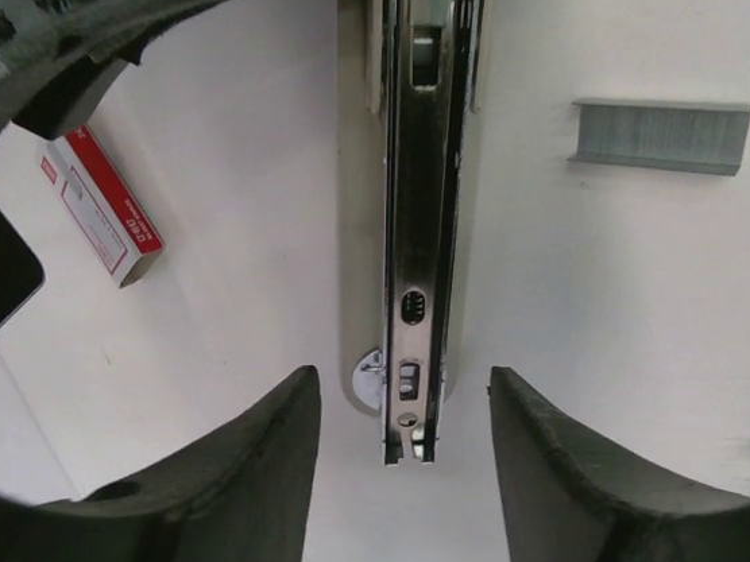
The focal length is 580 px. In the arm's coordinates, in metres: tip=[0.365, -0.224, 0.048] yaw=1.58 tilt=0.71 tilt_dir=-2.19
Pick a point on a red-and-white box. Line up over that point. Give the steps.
Red-and-white box: at (84, 177)
Where the gripper would land: (403, 381)
Gap right in the image ≈ -0.175 m
Gap up in the image ≈ 0.024 m
Image right, in the arm's axes = (cos(yaw), sin(yaw)) = (cos(1.58), sin(1.58)) = (-0.009, 1.000)
Image up, in the arm's axes = (-sin(yaw), cos(yaw)) = (-1.000, -0.009)
Move = gap right * image right + gap up * image up = -0.175 * (-0.009, 1.000) + 0.024 * (-1.000, -0.009) = (-0.022, -0.175) m
New position = tip + move = (0.365, -0.224) + (-0.022, -0.175) = (0.343, -0.399) m
Length of the move = sqrt((-0.022)^2 + (-0.175)^2) = 0.176 m
Lined up before moving (within 0.02 m)? 0.176 >= 0.02, so no
